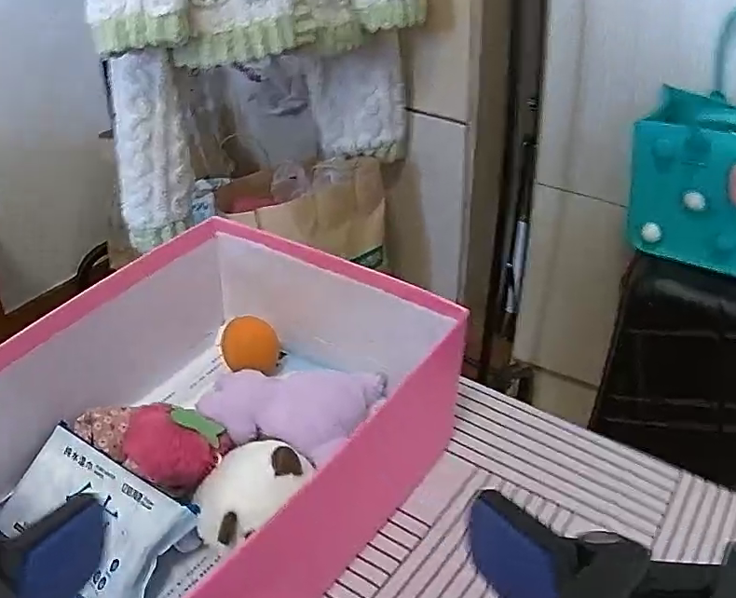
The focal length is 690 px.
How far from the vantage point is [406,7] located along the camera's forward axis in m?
1.073

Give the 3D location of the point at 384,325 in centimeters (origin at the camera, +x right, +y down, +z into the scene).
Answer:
(1.0, 1.7, 43.6)

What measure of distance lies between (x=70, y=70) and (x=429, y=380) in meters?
1.360

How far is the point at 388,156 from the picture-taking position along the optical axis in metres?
1.352

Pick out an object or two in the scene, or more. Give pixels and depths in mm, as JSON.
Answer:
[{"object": "strawberry plush", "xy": [168, 438], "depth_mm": 347}, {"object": "pink box", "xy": [293, 522], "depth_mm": 290}]

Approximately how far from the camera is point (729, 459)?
3.023 ft

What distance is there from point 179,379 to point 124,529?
0.167 m

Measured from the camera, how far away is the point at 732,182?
78.3cm

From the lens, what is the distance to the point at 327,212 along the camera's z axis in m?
1.223

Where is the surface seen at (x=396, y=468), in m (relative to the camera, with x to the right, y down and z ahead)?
(0.017, 0.094, 0.380)

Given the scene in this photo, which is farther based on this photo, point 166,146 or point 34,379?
point 166,146

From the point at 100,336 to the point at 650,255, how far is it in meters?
0.764

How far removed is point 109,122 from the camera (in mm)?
1532

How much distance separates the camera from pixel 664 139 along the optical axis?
0.815 metres

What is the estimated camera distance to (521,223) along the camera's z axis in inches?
47.46

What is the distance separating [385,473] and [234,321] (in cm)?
16.7

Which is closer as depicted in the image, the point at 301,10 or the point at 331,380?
the point at 331,380

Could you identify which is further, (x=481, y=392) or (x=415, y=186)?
(x=415, y=186)
